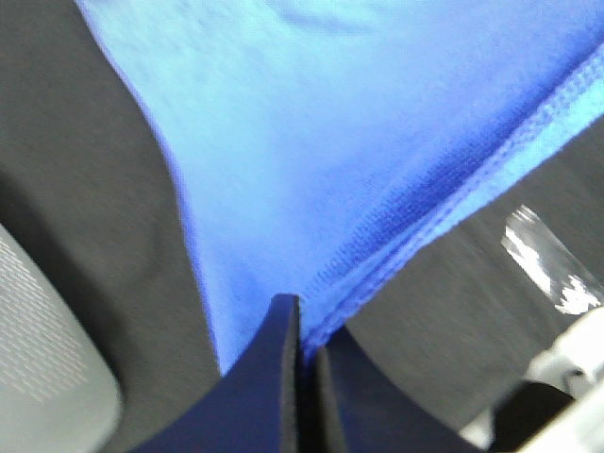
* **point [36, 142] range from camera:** 47.1 centimeters
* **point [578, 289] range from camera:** 41.2 centimeters
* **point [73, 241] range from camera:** 45.4 centimeters
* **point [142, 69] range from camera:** 45.7 centimeters
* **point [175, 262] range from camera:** 44.5 centimeters
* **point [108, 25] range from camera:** 47.2 centimeters
